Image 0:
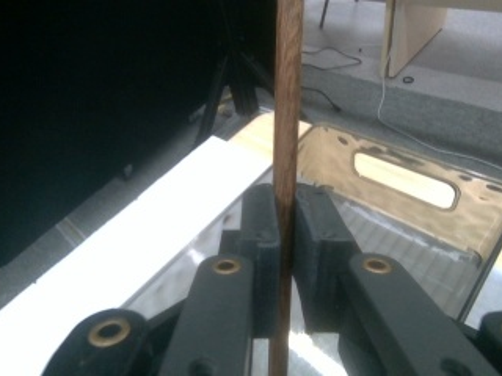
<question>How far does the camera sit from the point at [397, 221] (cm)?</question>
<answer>29.2 centimeters</answer>
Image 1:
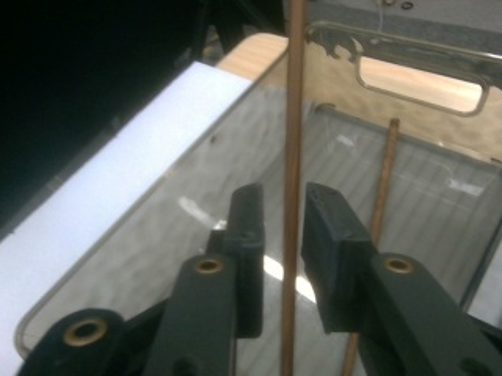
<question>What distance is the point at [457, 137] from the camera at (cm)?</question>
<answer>23.6 centimeters</answer>
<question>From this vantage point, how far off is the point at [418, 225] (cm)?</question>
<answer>21.9 centimeters</answer>
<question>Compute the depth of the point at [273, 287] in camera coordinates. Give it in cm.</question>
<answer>21.7 centimeters</answer>
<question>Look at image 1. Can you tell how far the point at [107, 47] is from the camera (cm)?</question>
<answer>116.4 centimeters</answer>
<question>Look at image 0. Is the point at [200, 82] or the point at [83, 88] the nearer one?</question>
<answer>the point at [83, 88]</answer>
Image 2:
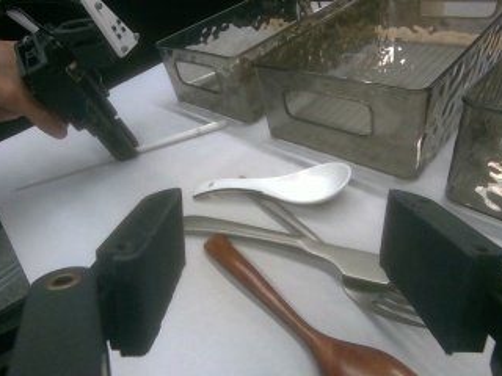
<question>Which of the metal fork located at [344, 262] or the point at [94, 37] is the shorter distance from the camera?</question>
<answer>the metal fork located at [344, 262]</answer>
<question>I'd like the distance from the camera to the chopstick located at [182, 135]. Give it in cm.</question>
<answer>38.2 centimeters</answer>
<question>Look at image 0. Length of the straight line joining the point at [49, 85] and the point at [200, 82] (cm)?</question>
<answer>61.4 centimeters</answer>
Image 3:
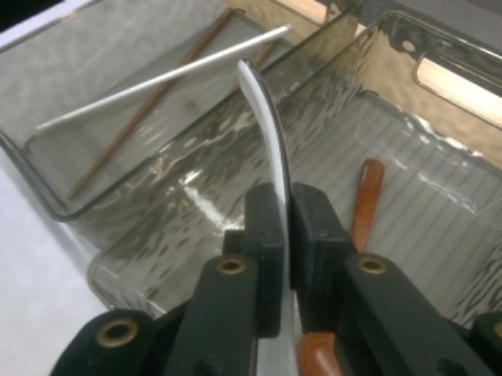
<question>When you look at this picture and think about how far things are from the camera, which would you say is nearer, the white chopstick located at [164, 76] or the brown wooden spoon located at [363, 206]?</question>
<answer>the brown wooden spoon</answer>
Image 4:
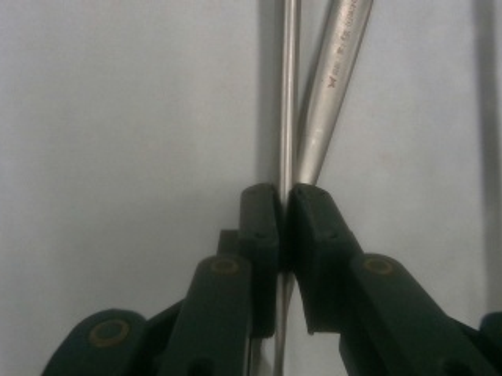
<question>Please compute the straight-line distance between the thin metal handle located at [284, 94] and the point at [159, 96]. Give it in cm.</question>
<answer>4.0 centimeters</answer>
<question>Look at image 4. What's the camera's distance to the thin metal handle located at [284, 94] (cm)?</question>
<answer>10.7 centimeters</answer>
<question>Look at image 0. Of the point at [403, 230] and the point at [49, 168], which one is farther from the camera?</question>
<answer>the point at [49, 168]</answer>
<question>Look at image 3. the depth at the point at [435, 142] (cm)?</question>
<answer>27.5 centimeters</answer>
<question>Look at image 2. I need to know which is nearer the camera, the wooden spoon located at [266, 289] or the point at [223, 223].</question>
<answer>the wooden spoon located at [266, 289]</answer>
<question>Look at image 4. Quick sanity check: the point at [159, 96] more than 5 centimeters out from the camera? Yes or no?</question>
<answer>yes</answer>
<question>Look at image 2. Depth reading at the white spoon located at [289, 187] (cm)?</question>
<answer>26.9 centimeters</answer>
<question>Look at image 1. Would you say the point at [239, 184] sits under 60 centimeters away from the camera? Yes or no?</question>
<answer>yes</answer>
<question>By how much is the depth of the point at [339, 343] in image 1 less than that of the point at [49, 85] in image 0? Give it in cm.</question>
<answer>83.6 centimeters</answer>
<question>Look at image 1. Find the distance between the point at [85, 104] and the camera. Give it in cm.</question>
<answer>120.6 centimeters</answer>
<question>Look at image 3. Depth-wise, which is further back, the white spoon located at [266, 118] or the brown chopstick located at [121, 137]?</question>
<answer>the brown chopstick</answer>
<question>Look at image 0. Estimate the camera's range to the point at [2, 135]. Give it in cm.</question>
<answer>99.0 centimeters</answer>
